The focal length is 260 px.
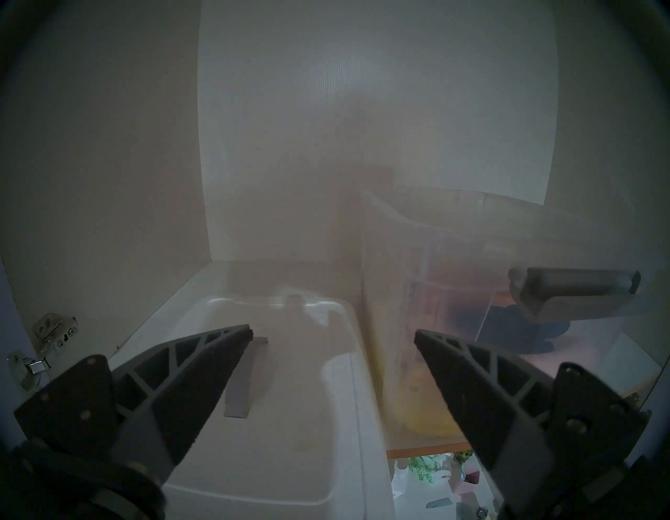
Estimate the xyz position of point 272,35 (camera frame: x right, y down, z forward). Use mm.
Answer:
(-138, -508, 506)

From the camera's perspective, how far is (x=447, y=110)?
0.584m

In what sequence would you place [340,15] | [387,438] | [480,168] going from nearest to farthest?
[387,438]
[340,15]
[480,168]

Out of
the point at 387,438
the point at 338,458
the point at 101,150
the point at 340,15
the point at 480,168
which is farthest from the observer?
the point at 480,168

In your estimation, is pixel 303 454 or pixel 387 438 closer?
pixel 303 454

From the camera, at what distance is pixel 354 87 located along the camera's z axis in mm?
559

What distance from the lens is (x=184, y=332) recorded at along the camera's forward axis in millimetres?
373

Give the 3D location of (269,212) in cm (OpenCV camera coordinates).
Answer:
(-16.5, -11.8, 65.2)

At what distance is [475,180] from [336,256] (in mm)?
425

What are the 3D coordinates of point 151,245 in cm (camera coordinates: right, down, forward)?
(-32.7, -2.3, 42.5)

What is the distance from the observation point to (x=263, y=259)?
2.285 ft

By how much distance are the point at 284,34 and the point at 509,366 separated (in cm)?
71.6

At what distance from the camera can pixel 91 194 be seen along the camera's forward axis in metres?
0.279

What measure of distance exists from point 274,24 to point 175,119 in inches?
12.39

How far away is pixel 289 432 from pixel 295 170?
54.9 centimetres

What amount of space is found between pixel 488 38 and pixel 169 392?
864mm

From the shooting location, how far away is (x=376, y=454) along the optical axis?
0.707ft

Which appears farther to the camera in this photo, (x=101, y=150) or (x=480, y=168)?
(x=480, y=168)

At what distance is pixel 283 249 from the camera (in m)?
0.688

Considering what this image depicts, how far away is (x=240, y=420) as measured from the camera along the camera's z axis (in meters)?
0.244

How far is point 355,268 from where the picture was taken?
0.666 metres

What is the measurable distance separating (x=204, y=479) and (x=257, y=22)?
0.798 meters
